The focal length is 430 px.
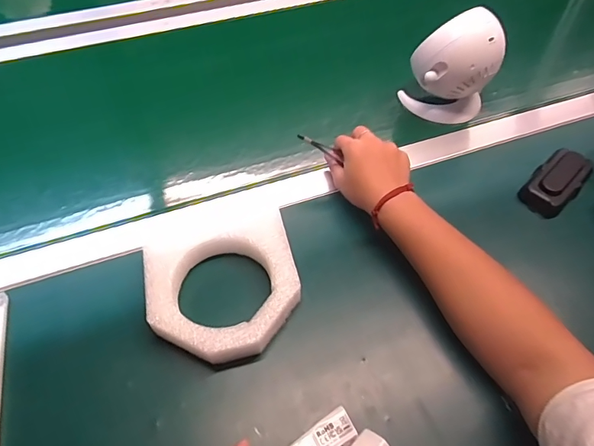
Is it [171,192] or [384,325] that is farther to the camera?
[171,192]

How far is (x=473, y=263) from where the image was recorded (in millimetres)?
406

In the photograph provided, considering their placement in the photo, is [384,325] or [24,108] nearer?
[384,325]

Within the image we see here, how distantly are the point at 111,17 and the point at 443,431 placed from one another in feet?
2.94

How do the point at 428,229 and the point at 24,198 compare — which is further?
the point at 24,198

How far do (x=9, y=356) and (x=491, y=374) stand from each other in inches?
17.78

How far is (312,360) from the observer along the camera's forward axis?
1.358 ft

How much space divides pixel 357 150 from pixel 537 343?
0.25 meters

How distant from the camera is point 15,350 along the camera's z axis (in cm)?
41.2

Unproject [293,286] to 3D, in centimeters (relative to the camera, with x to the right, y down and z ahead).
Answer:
(-0.3, 6.2, 41.3)

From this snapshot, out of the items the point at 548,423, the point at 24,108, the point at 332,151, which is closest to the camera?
the point at 548,423

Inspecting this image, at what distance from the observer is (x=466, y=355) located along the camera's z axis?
0.40 meters

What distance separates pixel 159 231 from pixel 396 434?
12.17 inches

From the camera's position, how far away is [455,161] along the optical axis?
1.838 feet

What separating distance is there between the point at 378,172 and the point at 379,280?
11.5 centimetres

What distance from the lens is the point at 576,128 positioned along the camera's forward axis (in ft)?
1.79

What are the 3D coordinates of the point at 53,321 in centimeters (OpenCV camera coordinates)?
(-24.5, 10.0, 42.9)

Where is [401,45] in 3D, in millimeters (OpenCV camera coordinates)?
(163, -276, 661)

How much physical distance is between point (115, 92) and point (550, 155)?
0.70 m

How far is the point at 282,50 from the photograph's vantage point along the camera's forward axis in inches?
29.48

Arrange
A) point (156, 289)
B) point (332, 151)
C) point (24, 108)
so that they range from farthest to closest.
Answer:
point (24, 108) → point (332, 151) → point (156, 289)

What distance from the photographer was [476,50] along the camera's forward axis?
52.1 cm

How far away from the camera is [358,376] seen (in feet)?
1.32
